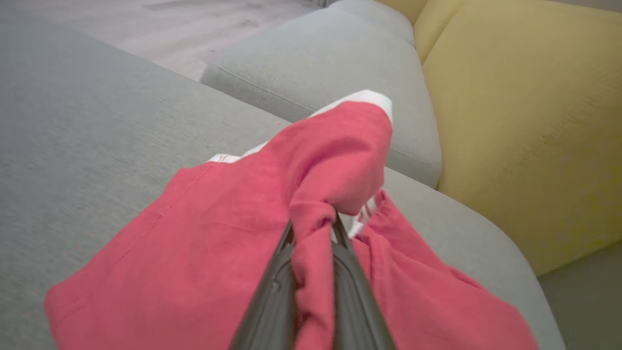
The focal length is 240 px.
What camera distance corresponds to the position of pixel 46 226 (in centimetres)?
15.1

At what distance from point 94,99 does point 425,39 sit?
1643 mm

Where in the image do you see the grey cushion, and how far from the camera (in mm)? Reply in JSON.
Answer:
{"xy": [73, 121], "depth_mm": 214}

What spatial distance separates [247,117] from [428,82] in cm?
96.5

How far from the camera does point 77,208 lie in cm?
16.4

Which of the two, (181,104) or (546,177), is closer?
(181,104)

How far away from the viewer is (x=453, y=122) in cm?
63.0

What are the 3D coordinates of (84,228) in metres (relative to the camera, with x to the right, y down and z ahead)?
(-0.155, 0.023, 0.158)

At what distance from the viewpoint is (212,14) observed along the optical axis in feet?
5.33

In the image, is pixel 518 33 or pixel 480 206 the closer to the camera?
pixel 480 206

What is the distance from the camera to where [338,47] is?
0.72 metres

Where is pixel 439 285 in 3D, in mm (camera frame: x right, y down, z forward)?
(101, 72, 187)

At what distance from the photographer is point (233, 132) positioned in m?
0.28

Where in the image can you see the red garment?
(194, 252)

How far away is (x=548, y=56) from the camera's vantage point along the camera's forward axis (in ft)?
1.34

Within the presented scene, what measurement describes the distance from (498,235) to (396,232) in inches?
9.97

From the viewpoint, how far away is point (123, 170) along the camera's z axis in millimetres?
197

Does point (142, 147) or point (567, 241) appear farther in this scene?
point (567, 241)

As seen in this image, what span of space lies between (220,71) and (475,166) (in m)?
0.55
